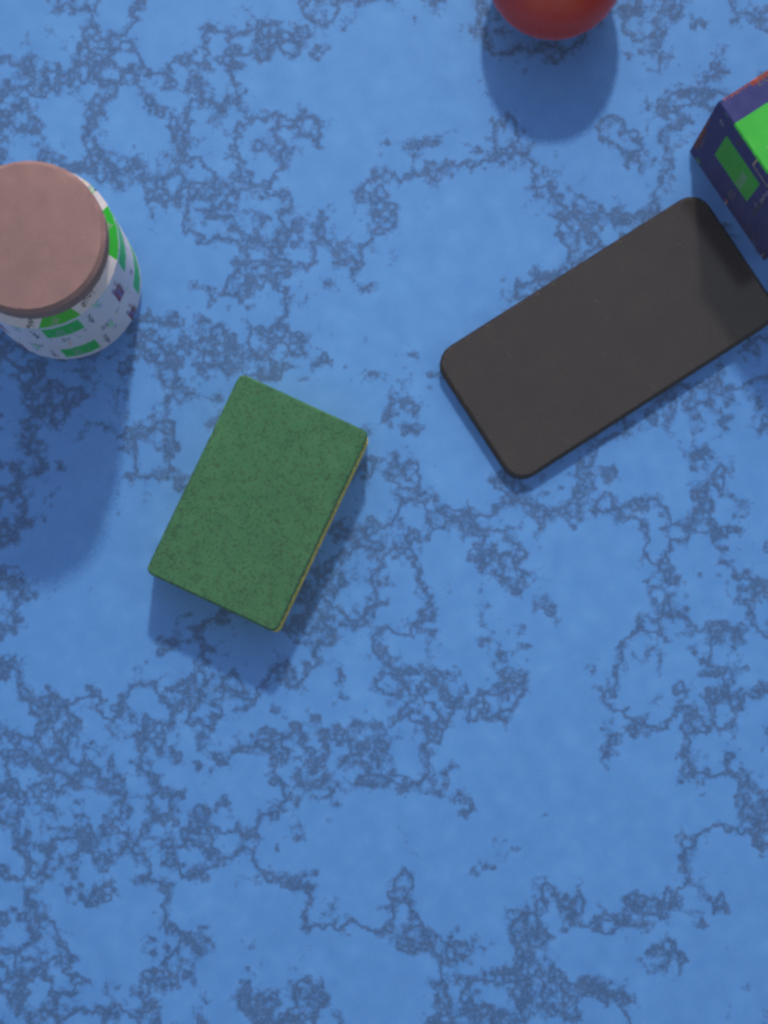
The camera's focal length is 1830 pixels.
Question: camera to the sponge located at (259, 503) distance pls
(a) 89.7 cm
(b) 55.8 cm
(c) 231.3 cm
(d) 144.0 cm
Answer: (a) 89.7 cm

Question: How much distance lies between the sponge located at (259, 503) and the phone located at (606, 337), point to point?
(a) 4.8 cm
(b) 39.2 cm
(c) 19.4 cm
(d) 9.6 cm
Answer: (c) 19.4 cm

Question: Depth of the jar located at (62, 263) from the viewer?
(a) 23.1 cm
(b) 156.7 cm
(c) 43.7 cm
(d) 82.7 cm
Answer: (d) 82.7 cm

